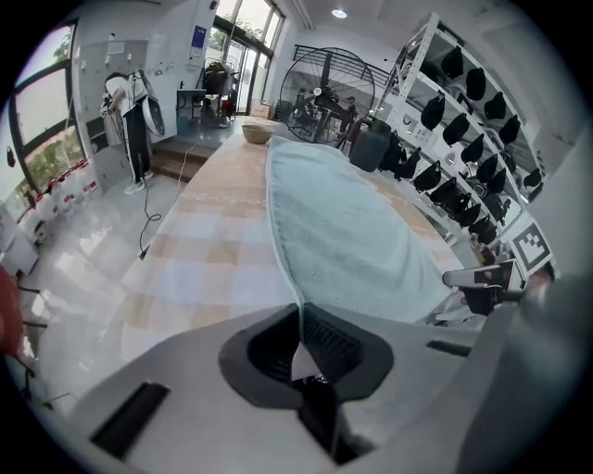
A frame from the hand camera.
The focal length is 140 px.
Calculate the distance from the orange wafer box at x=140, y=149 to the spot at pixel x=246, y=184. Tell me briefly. I'd need a view that shows the orange wafer box, and this one doesn't.
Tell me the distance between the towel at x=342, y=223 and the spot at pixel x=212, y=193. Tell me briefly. The distance is about 8.4 inches.
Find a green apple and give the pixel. I can't spot any green apple.
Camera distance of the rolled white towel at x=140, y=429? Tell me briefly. I don't see a rolled white towel.
